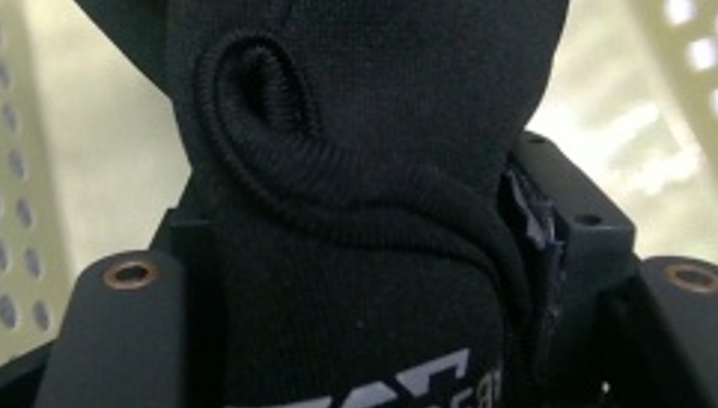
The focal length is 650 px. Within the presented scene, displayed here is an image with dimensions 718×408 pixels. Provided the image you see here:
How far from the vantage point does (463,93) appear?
0.079m

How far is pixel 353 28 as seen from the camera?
0.237 ft

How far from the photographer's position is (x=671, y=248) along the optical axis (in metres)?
0.186

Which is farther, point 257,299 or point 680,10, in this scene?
point 680,10

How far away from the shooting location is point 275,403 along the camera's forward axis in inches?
2.62

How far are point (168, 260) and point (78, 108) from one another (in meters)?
0.148

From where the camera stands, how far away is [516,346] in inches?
3.33

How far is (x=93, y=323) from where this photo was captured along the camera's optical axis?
6.7 centimetres

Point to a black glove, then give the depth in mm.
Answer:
[359, 132], 72 mm

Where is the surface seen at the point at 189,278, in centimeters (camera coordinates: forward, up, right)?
(7.8, -0.9, -2.1)

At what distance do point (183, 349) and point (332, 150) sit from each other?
0.026 metres

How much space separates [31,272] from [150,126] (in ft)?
0.190

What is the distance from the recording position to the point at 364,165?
0.071 m

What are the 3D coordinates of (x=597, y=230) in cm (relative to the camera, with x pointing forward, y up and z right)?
(7.9, -0.3, 2.9)

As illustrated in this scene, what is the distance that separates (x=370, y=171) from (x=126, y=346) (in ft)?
0.102

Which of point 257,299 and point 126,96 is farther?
point 126,96

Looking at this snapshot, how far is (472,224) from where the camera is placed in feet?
0.253

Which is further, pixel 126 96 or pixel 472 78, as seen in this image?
pixel 126 96
